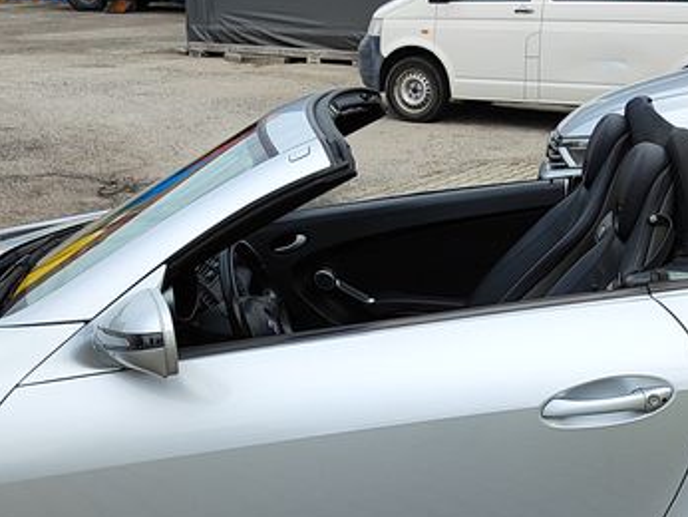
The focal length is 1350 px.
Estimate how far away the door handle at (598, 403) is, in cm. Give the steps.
Endpoints: (541, 409), (673, 391)
Real size ≈ 23.8 cm
Apparent size = sqrt((673 - 541)^2 + (409 - 391)^2) = 133 px
Depth = focal length * real size / apparent size = 1350 * 23.8 / 133 = 241.6 cm
